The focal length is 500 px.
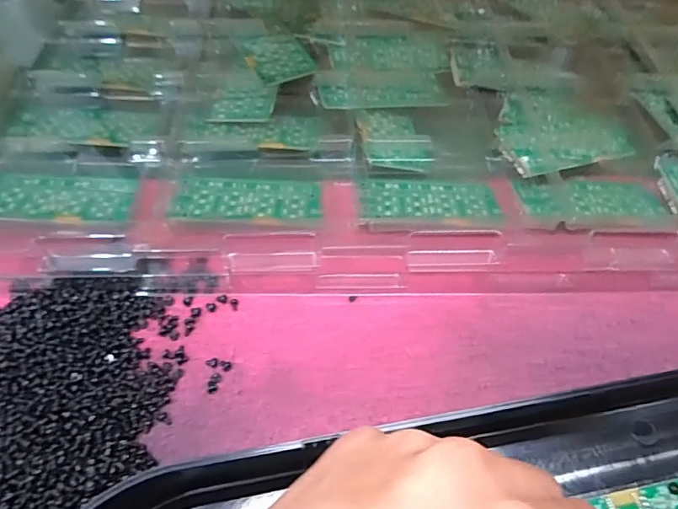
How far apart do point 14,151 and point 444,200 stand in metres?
0.276

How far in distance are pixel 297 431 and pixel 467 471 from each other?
13.1 centimetres

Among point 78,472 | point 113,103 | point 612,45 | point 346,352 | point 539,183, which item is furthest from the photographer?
point 612,45

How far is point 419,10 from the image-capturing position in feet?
1.449

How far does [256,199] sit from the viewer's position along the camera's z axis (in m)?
0.316

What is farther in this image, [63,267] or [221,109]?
[221,109]

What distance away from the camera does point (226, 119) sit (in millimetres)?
353

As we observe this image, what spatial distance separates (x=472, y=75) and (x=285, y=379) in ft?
0.919

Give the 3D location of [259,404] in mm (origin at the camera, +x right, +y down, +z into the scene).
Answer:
(-40, 76, 254)

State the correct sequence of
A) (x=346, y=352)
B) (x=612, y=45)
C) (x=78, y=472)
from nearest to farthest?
(x=78, y=472), (x=346, y=352), (x=612, y=45)

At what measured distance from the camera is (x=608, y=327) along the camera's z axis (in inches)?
11.19

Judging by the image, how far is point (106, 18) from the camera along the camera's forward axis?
1.405ft

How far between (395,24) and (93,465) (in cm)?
39.0

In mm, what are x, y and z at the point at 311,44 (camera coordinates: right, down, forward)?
(-23, -172, 408)

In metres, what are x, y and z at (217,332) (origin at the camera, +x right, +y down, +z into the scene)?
(-0.067, 0.043, 0.275)

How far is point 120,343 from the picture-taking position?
26.6 centimetres

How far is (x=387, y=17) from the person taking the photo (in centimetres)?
43.2

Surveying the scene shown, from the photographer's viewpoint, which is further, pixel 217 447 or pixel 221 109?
pixel 221 109

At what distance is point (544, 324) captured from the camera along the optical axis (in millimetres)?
285

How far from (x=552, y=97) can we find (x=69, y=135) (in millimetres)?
351

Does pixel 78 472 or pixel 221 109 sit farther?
pixel 221 109

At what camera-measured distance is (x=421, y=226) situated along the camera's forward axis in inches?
11.72

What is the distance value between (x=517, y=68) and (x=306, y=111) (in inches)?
6.99
